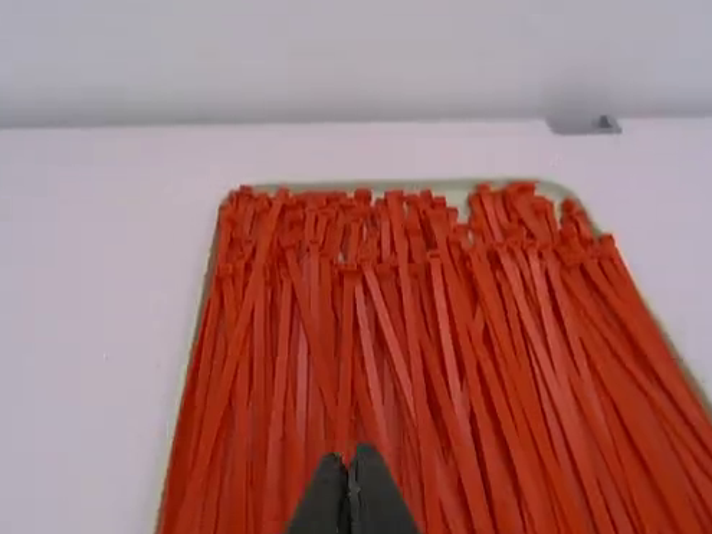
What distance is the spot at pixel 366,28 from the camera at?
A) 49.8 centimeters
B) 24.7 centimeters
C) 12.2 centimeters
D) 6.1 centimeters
A
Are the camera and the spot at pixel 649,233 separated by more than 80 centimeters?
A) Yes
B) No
B
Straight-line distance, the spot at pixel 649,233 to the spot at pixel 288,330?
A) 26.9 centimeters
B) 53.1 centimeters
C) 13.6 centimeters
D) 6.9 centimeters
A
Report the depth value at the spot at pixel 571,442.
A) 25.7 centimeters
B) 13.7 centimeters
A
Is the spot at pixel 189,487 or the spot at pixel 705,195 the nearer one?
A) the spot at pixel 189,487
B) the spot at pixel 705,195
A
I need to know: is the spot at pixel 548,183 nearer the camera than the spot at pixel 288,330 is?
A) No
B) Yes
A
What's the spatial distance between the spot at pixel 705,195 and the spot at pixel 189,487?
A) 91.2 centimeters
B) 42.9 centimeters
B
